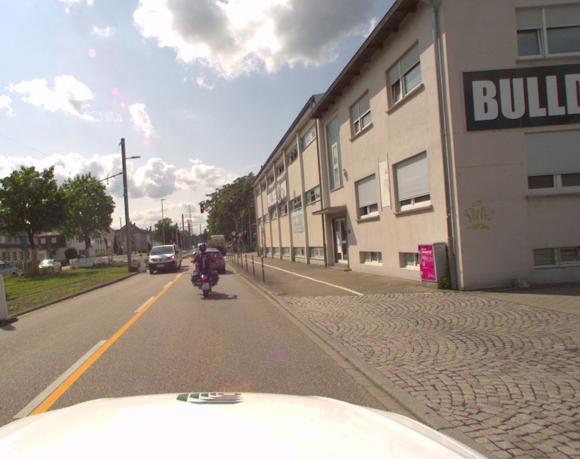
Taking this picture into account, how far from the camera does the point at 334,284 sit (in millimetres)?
12917

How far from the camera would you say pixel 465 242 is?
10.5 metres

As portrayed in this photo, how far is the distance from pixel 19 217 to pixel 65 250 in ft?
115

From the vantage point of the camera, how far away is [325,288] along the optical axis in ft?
39.3

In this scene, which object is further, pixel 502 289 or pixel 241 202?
pixel 241 202

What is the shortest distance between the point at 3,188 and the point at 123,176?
10.9 meters

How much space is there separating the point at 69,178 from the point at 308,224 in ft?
129

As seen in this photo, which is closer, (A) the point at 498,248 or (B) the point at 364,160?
(A) the point at 498,248

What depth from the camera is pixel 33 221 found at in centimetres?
2982

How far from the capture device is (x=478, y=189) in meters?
10.6

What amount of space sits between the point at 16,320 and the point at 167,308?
3673mm

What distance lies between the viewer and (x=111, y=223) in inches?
2001

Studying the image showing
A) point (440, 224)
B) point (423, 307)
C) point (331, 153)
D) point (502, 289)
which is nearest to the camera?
point (423, 307)

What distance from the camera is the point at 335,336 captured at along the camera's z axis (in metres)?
6.53

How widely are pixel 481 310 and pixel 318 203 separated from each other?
14.2 meters

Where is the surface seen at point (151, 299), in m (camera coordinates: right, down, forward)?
(-4.17, 2.06, 11.16)

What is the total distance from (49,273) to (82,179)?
18910mm

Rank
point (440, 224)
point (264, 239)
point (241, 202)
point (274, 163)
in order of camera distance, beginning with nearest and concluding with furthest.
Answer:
point (440, 224), point (274, 163), point (264, 239), point (241, 202)

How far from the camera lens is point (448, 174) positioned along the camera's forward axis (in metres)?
10.7

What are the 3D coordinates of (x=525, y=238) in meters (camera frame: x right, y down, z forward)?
(5.32, 0.24, 10.79)

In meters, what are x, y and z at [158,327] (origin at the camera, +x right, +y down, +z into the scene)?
(-2.50, 1.82, 7.06)

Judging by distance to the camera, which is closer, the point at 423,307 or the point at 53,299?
the point at 423,307

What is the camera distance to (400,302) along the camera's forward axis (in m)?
9.14
